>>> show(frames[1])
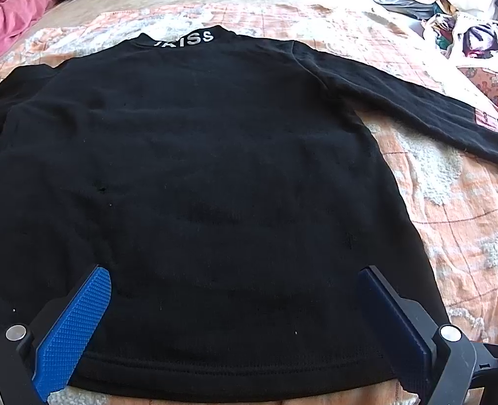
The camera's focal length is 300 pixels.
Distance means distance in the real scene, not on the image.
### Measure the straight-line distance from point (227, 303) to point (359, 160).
15.8 cm

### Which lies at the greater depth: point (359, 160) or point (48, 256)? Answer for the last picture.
Point (359, 160)

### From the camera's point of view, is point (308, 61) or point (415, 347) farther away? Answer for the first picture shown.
Point (308, 61)

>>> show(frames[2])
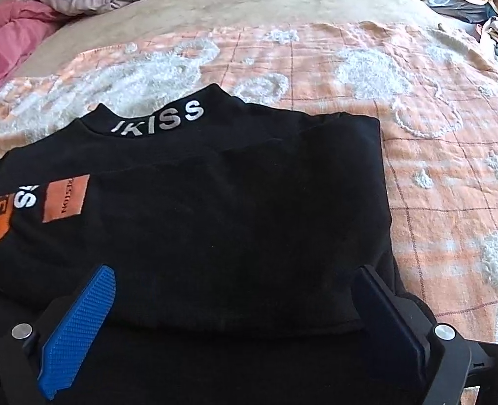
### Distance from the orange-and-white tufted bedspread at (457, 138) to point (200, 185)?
24.1 cm

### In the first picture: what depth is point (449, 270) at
19.7 cm

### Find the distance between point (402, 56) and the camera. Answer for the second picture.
34.6 cm

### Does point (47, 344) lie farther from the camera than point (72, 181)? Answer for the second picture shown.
No

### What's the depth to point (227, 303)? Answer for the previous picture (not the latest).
17.9 cm

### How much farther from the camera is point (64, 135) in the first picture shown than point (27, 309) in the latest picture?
10.8 cm

